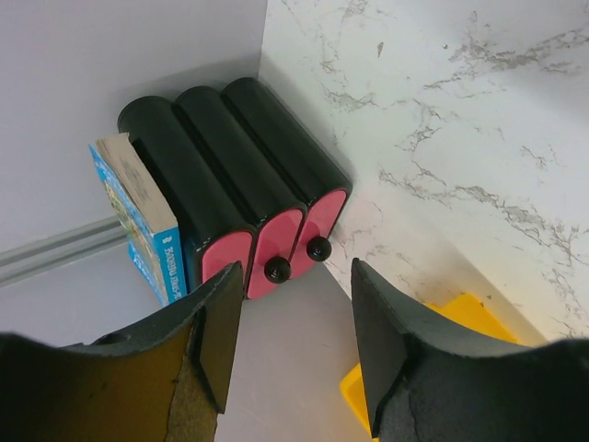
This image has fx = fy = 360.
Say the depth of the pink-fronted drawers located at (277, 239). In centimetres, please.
37.6
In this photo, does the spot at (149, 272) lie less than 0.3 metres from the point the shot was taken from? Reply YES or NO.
NO
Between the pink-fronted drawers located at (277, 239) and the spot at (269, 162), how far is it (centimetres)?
8.1
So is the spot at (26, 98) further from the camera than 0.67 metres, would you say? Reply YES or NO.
NO
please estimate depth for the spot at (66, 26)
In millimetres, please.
295
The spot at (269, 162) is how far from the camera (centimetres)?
37.6
